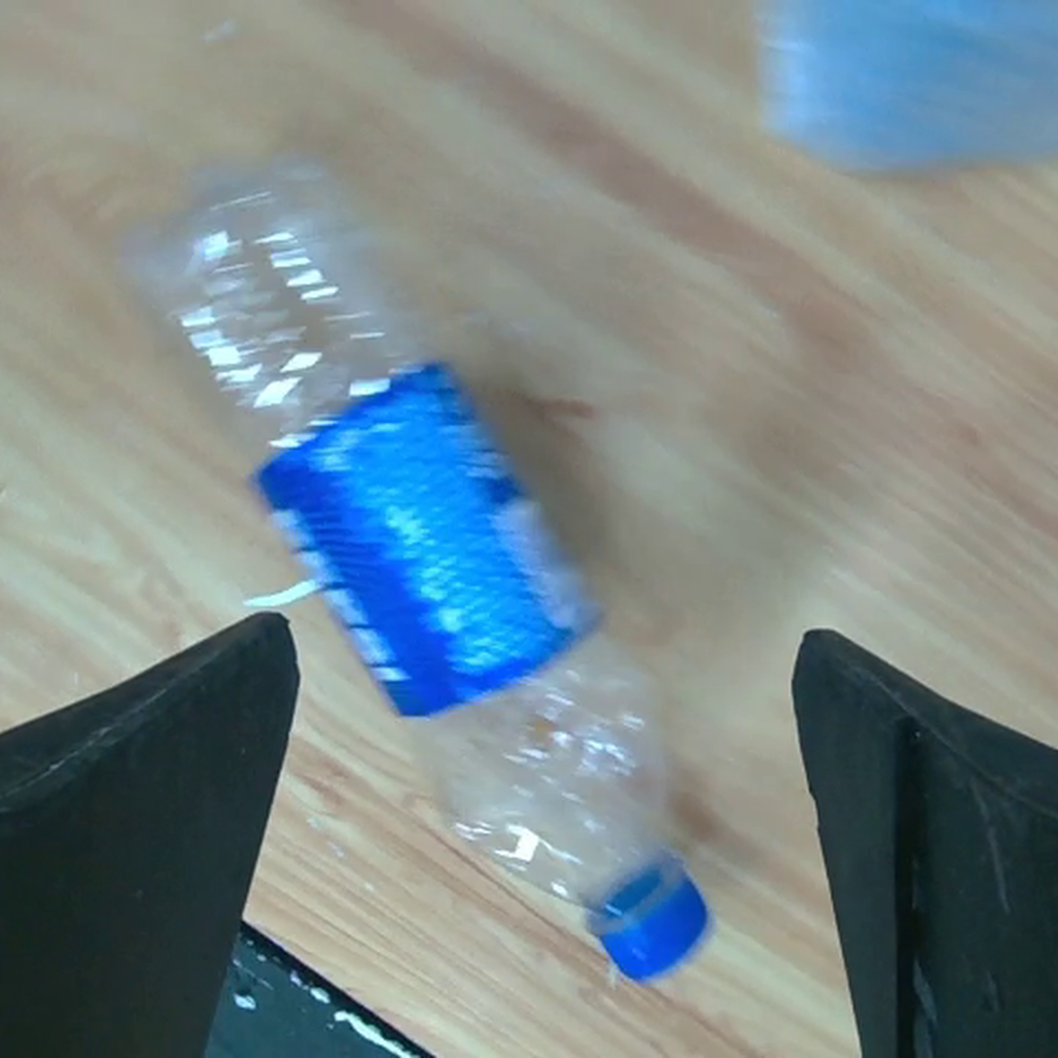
A gripper closing on the blue cap needs an opening of about 3 centimeters.
Looking through the camera, the blue cap is about 25 centimeters away.
Measured along its longest side, the blue-labelled bottle at (411, 519) is about 25 centimeters.
To fit around the blue-labelled bottle at (411, 519), the fingers should spread 6 centimeters.
The estimated distance from the blue cap at (649, 924) to the blue-labelled bottle at (411, 519) is 12 centimeters.
